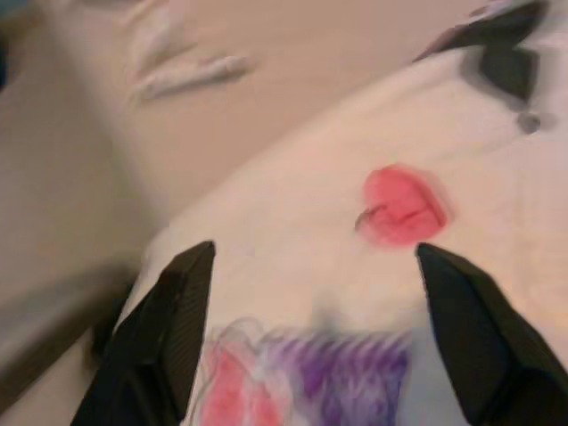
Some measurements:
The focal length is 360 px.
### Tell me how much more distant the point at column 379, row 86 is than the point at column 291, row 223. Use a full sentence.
Along the optical axis, the point at column 379, row 86 lies beyond the point at column 291, row 223 by 74 mm.

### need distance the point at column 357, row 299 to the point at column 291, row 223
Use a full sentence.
distance from the point at column 357, row 299 to the point at column 291, row 223 is roughly 81 mm

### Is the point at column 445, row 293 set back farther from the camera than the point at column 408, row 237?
no

